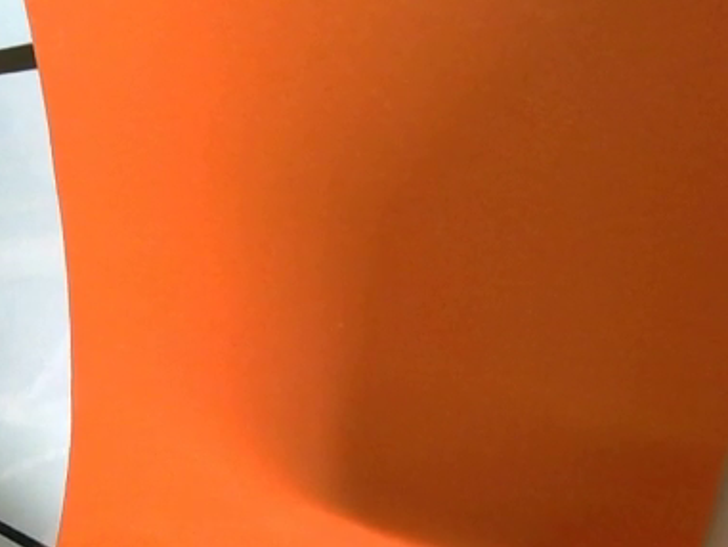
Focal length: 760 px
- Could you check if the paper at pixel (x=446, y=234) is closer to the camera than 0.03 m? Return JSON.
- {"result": false}
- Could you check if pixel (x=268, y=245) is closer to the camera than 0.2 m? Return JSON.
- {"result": true}
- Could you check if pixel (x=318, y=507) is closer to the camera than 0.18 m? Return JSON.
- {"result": true}
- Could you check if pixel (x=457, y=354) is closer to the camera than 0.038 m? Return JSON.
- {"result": false}
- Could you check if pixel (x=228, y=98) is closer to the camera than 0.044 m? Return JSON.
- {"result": false}
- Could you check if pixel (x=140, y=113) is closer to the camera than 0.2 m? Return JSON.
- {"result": true}
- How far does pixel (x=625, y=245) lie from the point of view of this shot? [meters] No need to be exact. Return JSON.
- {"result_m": 0.07}
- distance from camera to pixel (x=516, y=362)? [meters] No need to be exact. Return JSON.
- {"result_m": 0.08}
